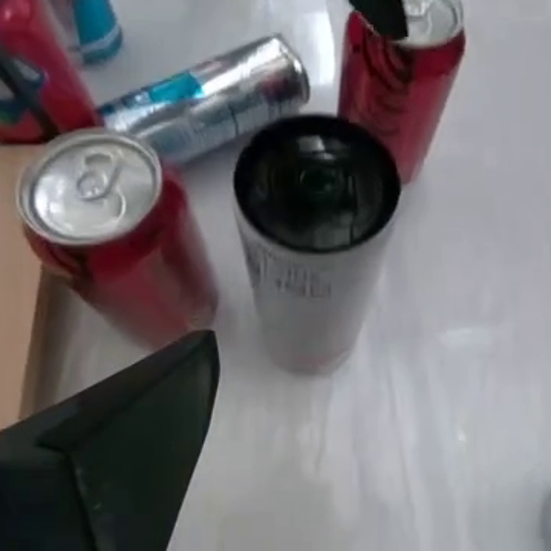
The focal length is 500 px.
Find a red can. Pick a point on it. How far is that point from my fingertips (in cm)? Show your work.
Where the fingertips would meet: pixel (395, 358), depth ~ 10.9 cm
Red can: pixel (398, 71), depth ~ 25.0 cm
Ahead = object depth - fingertip depth = 25.0 - 10.9 = 14.1 cm
Right of the fingertips ~ 1.6 cm
Down from the fingertips ~ -12.1 cm
Straight-line distance = sqrt(ahead**2 + right**2 + down**2) = sqrt(14.1**2 + 1.6**2 + (-12.1)**2) = 18.6 cm
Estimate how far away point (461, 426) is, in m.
0.288
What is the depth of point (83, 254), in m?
0.186
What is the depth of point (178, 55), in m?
0.392
